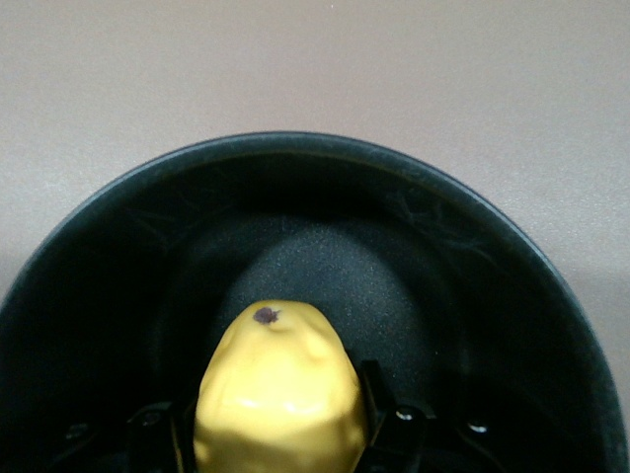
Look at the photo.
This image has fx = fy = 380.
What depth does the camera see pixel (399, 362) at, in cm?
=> Approximately 17.5 centimeters
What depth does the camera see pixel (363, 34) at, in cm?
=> Approximately 18.3 centimeters
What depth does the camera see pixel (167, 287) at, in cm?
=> Approximately 17.3 centimeters
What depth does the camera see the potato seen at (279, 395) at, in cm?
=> Approximately 12.5 centimeters
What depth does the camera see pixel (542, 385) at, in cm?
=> Approximately 11.3 centimeters
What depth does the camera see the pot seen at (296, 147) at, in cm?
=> Approximately 8.9 centimeters
